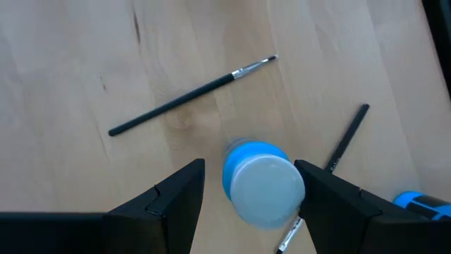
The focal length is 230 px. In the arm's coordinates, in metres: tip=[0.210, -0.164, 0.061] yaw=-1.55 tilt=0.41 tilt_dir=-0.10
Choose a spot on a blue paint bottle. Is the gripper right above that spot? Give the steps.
Blue paint bottle: at (262, 185)
Where the gripper would land: (248, 169)
Gap right in the image ≈ 0.001 m
Gap up in the image ≈ -0.003 m
Image right, in the arm's axes = (cos(yaw), sin(yaw)) = (cos(-1.55), sin(-1.55)) = (0.021, -1.000)
Image up, in the arm's axes = (-sin(yaw), cos(yaw)) = (1.000, 0.021)
Move = gap right × image right + gap up × image up = 0.001 × (0.021, -1.000) + (-0.003) × (1.000, 0.021) = (-0.003, -0.001) m
New position = tip + move = (0.210, -0.164) + (-0.003, -0.001) = (0.207, -0.165) m
Distance to move = √((-0.003)² + (-0.001)²) = 0.003 m
Lined up (within 0.02 m)? 0.003 < 0.02, so yes
